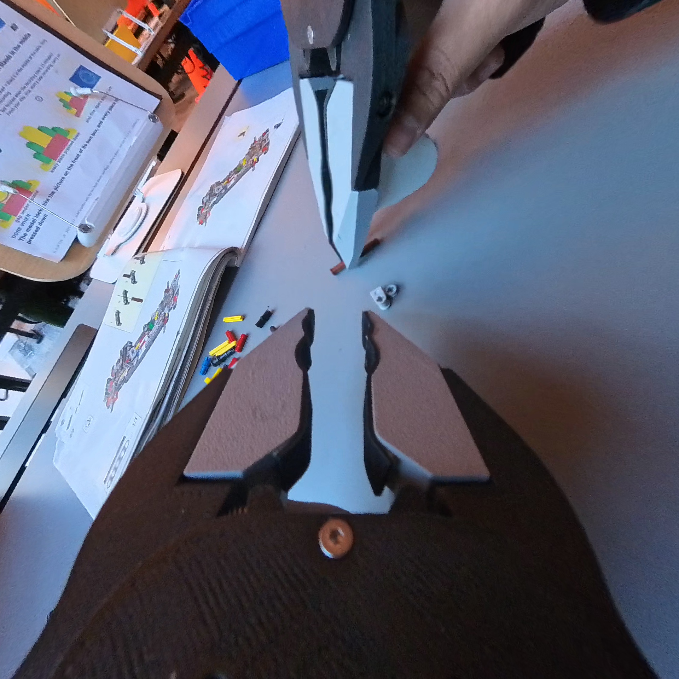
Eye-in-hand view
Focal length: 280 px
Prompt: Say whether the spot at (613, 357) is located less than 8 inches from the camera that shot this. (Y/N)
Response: Y.

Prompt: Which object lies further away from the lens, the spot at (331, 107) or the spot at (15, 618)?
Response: The spot at (15, 618).

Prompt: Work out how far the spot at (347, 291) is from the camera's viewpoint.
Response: About 7.9 inches.

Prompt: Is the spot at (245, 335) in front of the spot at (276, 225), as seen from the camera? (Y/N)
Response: Y.

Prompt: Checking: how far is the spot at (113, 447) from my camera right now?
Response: About 10.1 inches.

